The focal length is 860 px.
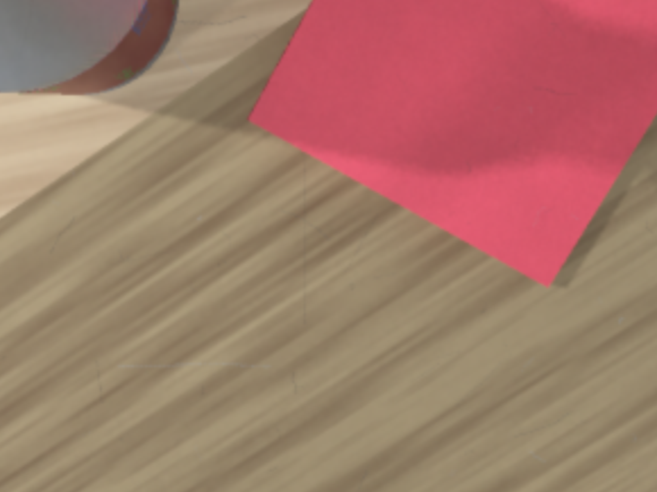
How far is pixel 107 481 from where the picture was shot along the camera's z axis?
23.0 centimetres

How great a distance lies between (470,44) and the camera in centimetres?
21.6

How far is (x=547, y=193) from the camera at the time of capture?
0.225 metres

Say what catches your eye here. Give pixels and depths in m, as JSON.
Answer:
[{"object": "tile", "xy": [492, 39], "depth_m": 0.217}]

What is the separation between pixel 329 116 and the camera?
0.214m

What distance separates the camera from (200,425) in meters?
0.231

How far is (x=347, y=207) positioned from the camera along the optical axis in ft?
0.744

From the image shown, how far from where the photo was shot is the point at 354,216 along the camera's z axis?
0.746 feet

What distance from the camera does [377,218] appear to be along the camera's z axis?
228 mm
